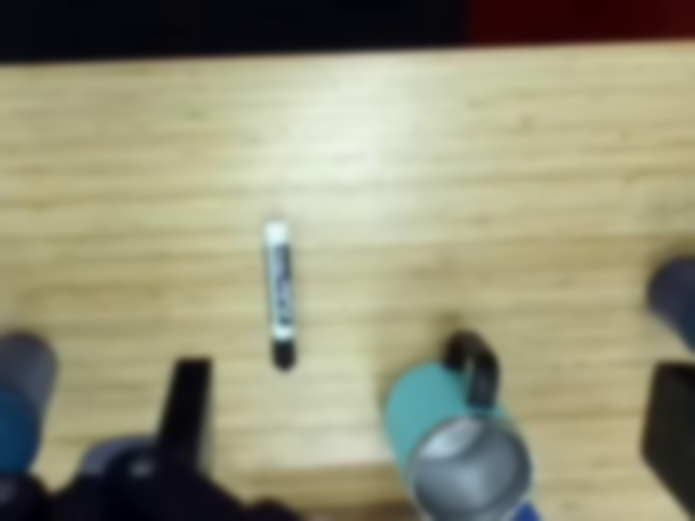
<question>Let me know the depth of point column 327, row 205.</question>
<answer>Approx. 61.7 centimetres</answer>
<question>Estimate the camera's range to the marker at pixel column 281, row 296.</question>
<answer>Approx. 61.9 centimetres</answer>
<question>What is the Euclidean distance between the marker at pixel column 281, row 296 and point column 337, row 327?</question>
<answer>Approx. 5.9 centimetres</answer>
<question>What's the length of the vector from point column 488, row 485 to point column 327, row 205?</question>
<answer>Approx. 24.4 centimetres</answer>
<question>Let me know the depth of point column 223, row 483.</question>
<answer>Approx. 67.3 centimetres</answer>
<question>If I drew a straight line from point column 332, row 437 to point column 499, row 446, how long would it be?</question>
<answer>Approx. 14.5 centimetres</answer>
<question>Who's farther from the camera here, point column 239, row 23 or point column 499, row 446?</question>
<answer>Point column 239, row 23</answer>
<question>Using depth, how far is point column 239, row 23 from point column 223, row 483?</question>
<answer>Approx. 93.4 centimetres</answer>
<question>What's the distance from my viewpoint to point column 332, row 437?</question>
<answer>Approx. 67.4 centimetres</answer>
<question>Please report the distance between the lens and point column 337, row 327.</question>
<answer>Approx. 64.7 centimetres</answer>
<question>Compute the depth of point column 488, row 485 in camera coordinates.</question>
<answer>Approx. 60.1 centimetres</answer>
